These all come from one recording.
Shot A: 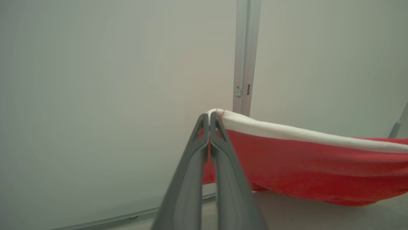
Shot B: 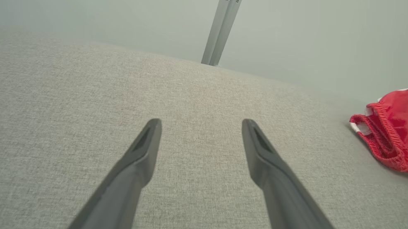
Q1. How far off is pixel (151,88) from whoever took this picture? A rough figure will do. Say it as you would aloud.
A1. Twenty-seven centimetres.

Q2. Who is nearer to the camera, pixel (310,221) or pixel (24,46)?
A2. Pixel (310,221).

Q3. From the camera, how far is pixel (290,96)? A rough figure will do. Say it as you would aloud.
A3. Thirty-eight centimetres.

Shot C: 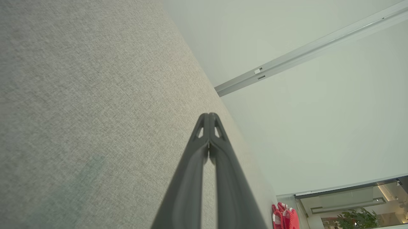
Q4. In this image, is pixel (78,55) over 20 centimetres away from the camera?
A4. No.

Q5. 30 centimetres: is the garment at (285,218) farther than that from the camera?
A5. Yes.

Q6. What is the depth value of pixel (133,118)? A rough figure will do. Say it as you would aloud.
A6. Seventeen centimetres.

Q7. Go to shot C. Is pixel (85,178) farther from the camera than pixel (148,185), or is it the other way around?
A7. Pixel (148,185).

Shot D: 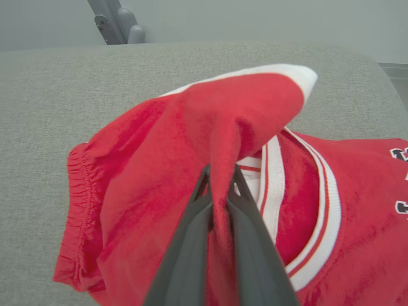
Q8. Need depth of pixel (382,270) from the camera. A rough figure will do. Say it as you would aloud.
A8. Fifteen centimetres.

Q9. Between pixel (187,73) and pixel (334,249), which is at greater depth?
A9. Pixel (187,73).

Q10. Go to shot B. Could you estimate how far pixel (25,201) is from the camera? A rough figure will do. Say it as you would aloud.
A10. Thirteen centimetres.

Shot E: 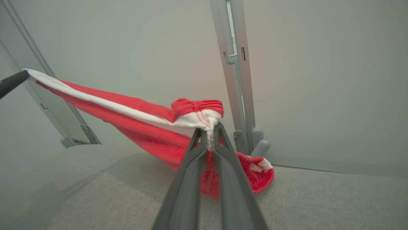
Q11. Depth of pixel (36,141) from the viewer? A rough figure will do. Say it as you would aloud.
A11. Seventy-two centimetres.

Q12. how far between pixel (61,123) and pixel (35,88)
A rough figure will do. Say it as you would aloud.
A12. Twenty centimetres.

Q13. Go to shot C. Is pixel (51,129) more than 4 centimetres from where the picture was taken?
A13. Yes.

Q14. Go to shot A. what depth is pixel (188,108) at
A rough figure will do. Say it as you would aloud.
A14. Thirty-nine centimetres.

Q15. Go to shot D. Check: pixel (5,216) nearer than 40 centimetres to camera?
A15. Yes.

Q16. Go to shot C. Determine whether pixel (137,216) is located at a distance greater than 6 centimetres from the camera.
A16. Yes.

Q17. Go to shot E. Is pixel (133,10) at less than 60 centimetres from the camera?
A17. Yes.

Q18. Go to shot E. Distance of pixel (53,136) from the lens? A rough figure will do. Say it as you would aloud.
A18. Seventy-eight centimetres.

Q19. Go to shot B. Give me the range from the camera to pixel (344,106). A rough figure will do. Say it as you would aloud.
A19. Forty-three centimetres.

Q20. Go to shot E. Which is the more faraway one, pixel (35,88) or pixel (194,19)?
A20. Pixel (35,88).

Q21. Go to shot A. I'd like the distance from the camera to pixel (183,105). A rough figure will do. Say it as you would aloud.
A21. Thirty-nine centimetres.

